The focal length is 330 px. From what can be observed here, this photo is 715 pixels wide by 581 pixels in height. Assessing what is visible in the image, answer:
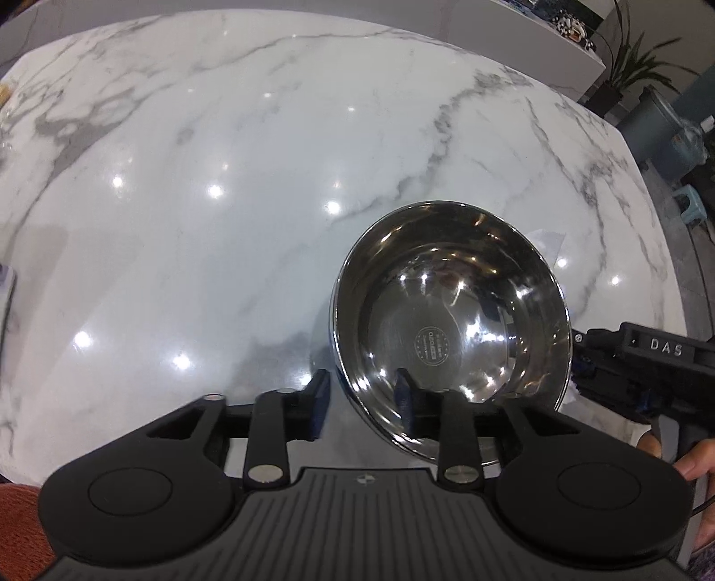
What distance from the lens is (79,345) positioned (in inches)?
5.83

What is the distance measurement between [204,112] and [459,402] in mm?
275

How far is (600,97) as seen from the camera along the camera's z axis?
1057mm

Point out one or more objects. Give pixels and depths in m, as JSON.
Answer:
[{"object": "bowl", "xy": [447, 313], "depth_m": 0.187}, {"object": "white marble worktop", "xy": [201, 179], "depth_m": 0.202}]

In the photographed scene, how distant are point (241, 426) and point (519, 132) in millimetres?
370

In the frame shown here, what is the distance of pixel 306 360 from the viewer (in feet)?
0.595

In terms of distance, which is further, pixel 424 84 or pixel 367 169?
pixel 424 84

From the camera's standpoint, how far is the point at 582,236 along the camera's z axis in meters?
0.274

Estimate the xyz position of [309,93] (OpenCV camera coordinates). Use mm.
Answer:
(-47, -180, 250)

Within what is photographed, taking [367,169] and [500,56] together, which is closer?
[367,169]

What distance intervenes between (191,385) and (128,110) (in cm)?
25.1

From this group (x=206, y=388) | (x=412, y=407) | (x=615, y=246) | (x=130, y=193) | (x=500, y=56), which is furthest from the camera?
(x=500, y=56)

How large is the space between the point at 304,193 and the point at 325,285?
0.221ft

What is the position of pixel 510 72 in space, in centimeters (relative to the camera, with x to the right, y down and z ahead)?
(20.6, -31.8, 35.7)

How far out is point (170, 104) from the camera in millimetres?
217

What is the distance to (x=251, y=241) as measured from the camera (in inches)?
7.72

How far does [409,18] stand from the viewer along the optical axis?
2.987ft

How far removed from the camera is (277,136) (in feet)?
0.744
